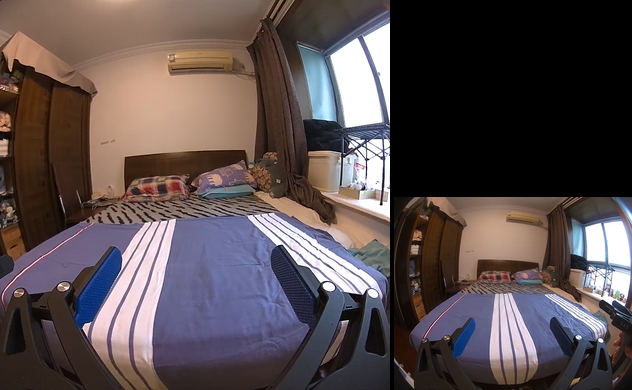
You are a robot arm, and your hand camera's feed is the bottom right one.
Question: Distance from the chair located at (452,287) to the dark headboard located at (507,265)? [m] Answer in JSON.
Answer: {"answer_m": 1.34}

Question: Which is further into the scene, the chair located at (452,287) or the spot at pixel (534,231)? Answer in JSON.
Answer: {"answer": "spot at pixel (534,231)"}

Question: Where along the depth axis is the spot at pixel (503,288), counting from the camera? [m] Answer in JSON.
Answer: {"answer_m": 1.44}

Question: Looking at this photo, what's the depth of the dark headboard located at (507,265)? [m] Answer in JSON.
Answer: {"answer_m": 2.10}

